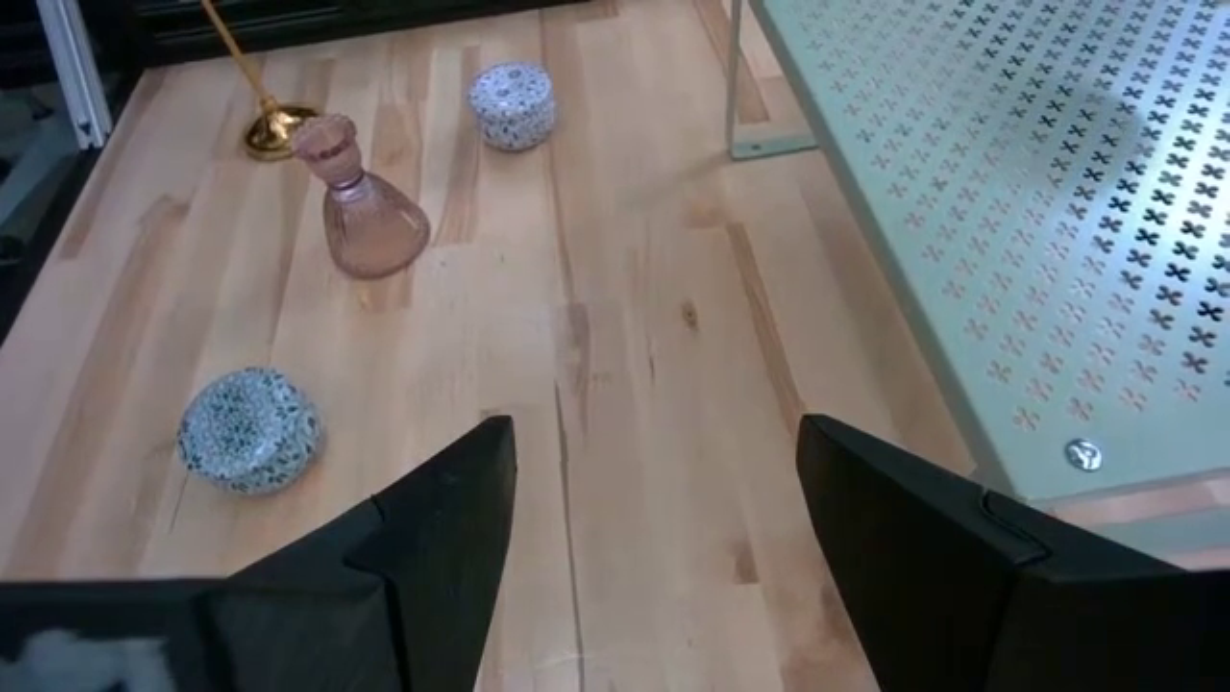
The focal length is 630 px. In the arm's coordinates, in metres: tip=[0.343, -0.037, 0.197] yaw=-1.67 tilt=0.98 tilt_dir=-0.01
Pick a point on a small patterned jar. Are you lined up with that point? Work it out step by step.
Small patterned jar: pixel (510, 93)
Going straight down, the gripper lands at: (697, 653)
Error right in the picture ≈ -0.104 m
Error up in the picture ≈ 0.354 m
Picture right, in the arm's axes = (cos(yaw), sin(yaw)) = (cos(-1.67), sin(-1.67)) = (-0.099, -0.995)
Picture up, in the arm's axes = (-sin(yaw), cos(yaw)) = (0.995, -0.099)
Move = error right × picture right + error up × picture up = -0.104 × (-0.099, -0.995) + 0.354 × (0.995, -0.099) = (0.363, 0.068) m
Target = tip + move = (0.343, -0.037) + (0.363, 0.068) = (0.706, 0.031) m
Distance to move = √(0.363² + 0.068²) = 0.369 m
Lined up (within 0.02 m)? 0.369 ≥ 0.02, so no
